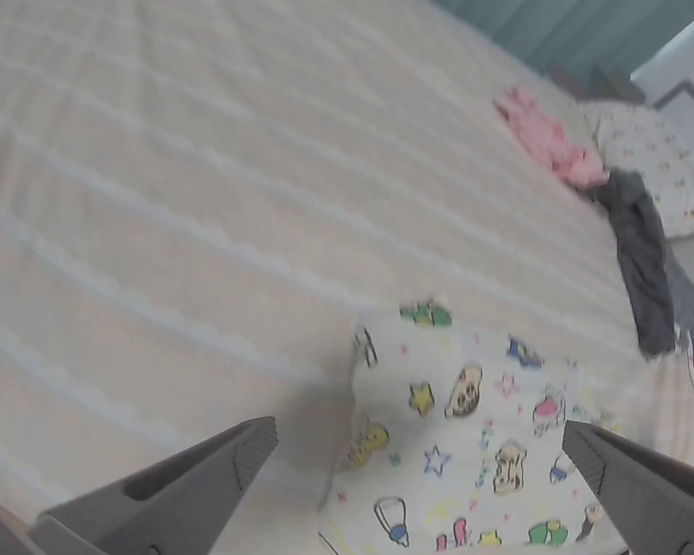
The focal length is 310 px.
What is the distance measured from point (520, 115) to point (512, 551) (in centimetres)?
75.9

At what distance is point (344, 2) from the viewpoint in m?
0.56

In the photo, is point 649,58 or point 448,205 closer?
point 448,205

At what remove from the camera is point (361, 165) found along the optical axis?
0.35 m

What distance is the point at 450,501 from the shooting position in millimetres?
190

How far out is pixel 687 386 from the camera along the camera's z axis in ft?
1.37

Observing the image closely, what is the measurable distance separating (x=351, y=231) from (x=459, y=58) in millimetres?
658

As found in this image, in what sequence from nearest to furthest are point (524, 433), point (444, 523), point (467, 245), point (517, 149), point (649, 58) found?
point (444, 523) < point (524, 433) < point (467, 245) < point (517, 149) < point (649, 58)

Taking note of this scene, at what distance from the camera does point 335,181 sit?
32.8 cm

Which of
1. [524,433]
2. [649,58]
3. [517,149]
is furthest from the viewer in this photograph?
[649,58]

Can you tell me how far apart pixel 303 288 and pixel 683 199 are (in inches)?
41.95

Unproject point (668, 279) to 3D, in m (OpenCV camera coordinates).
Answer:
(0.706, 0.006, 0.444)

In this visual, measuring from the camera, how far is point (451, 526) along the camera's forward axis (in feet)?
0.59

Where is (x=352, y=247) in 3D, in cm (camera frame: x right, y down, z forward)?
(0.5, -2.9, 30.0)

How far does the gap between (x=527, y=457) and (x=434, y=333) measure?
14.5cm

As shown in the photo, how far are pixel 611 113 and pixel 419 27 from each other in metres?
0.79

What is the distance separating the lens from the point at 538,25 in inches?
37.12

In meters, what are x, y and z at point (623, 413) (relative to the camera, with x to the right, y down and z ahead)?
(0.410, 0.217, 0.320)

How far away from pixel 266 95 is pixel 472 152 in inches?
12.79

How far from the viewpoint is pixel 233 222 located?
0.27 meters

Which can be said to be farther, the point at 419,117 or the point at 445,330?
the point at 419,117

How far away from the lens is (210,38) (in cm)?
36.7
